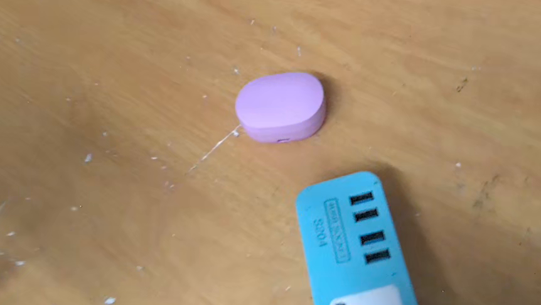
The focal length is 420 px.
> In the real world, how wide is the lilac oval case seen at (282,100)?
About 5.9 centimeters
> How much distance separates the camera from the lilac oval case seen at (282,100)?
About 27.8 centimeters
